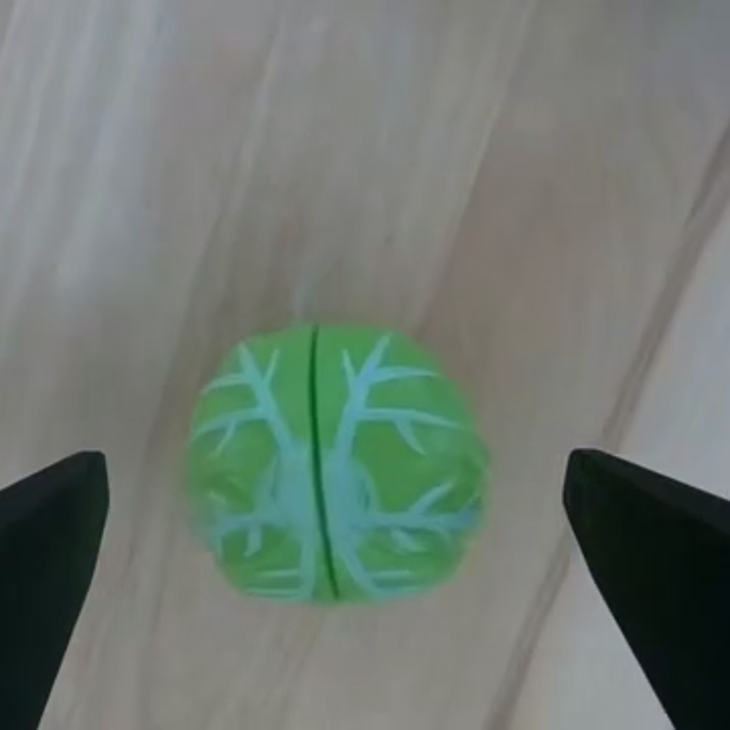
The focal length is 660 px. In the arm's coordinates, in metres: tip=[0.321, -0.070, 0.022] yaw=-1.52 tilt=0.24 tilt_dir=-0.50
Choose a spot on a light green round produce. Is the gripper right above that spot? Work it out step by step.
Light green round produce: pixel (339, 471)
Going straight down, the gripper lands at: (343, 485)
Offset right in the image ~ -0.004 m
Offset up in the image ~ 0.007 m
Image right, in the arm's axes = (cos(yaw), sin(yaw)) = (cos(-1.52), sin(-1.52)) = (0.051, -0.999)
Image up, in the arm's axes = (-sin(yaw), cos(yaw)) = (0.999, 0.051)
Move = offset right * image right + offset up * image up = -0.004 * (0.051, -0.999) + 0.007 * (0.999, 0.051) = (0.007, 0.004) m
Goal = tip + move = (0.321, -0.070) + (0.007, 0.004) = (0.328, -0.066) m
Length of the move = sqrt(0.007**2 + 0.004**2) = 0.008 m
Lined up (within 0.02 m)? 0.008 < 0.02, so yes
